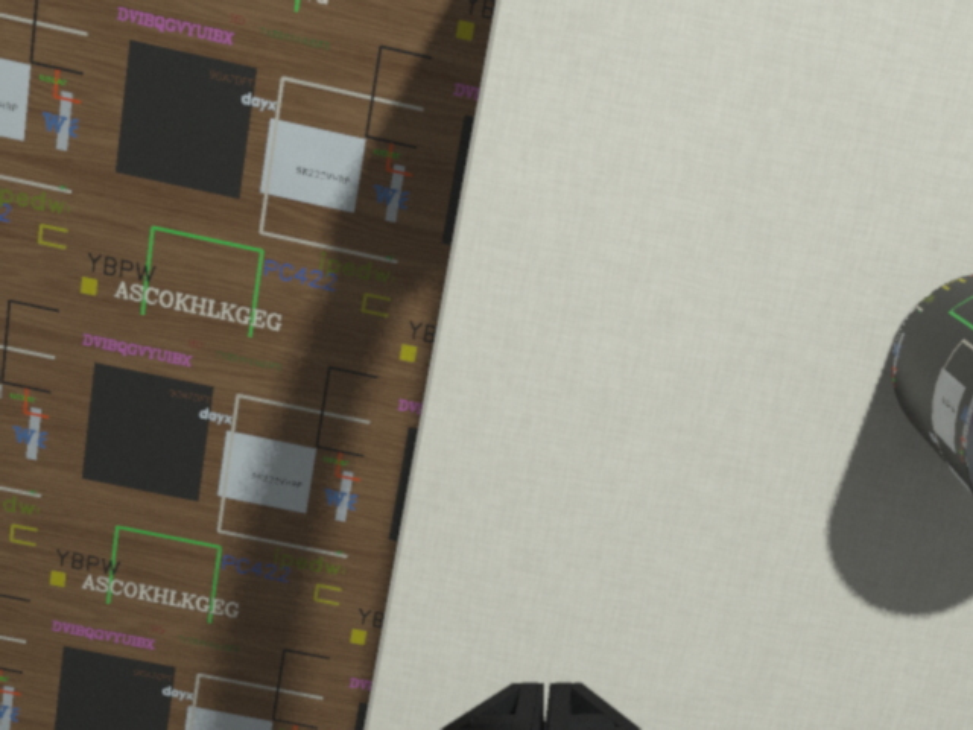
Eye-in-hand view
Right or left: which way to slide the gripper toward the spot at x=450, y=520? Reply in plain English.
Confirmed: left.

Checking: how far is the spot at x=563, y=405 from my camera right now? In centimeters, please. Reply in plain English.
Its depth is about 44.9 cm.

gripper axis vs the spot at x=563, y=405: inside 1 cm? (yes/no)
No

Along the gripper's pointing direction, how far is the fingertip plane from the spot at x=450, y=520? In centimeters, please. Reply in plain English.
29.5 cm forward.

